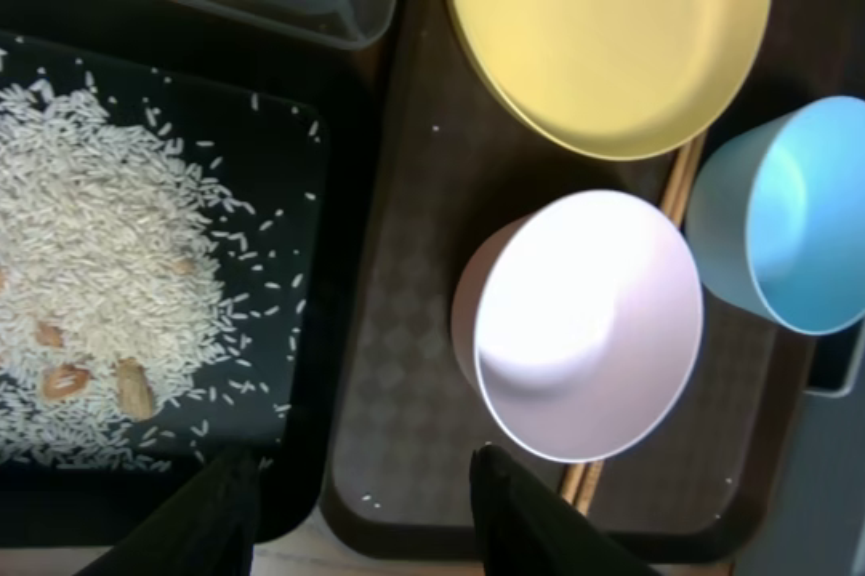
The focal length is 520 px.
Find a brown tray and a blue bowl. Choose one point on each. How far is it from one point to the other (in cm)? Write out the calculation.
Brown tray: at (473, 170), depth ~ 25.0 cm
Blue bowl: at (779, 207), depth ~ 30.7 cm
Difference in the image plane ~ 19.6 cm
Depth difference = 30.7 - 25.0 = 5.7 cm
Straight-line distance = sqrt(difference in the image plane**2 + depth difference**2) = sqrt(19.6**2 + 5.7**2) = 20.4 cm
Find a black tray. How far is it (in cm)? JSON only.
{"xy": [10, 506], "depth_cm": 19.1}
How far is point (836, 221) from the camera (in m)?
0.297
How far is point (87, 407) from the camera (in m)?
0.210
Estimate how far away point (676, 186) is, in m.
0.283
